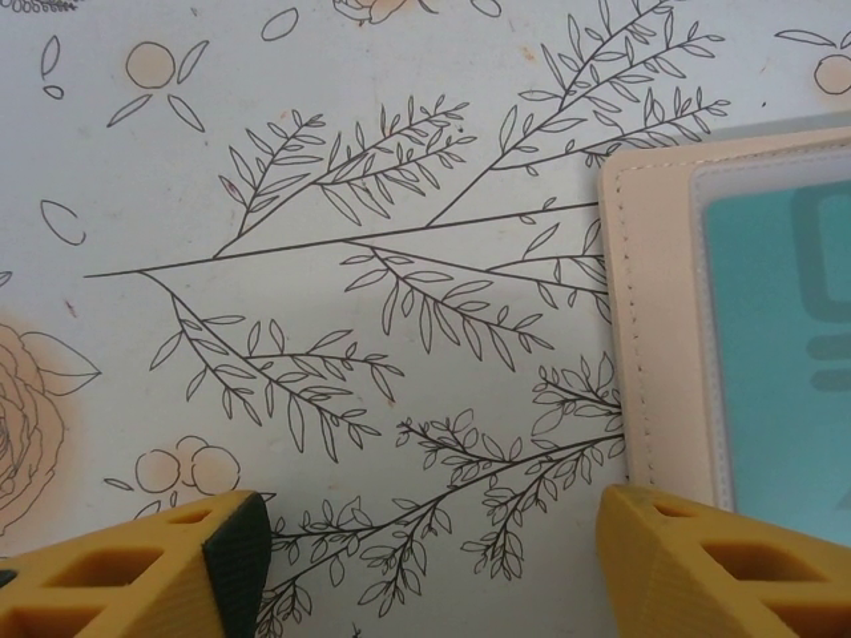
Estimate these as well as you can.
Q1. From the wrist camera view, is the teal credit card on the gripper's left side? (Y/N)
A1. N

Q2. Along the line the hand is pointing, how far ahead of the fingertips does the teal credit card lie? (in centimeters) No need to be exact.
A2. 2

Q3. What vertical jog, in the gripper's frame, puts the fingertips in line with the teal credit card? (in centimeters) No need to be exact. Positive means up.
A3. +4

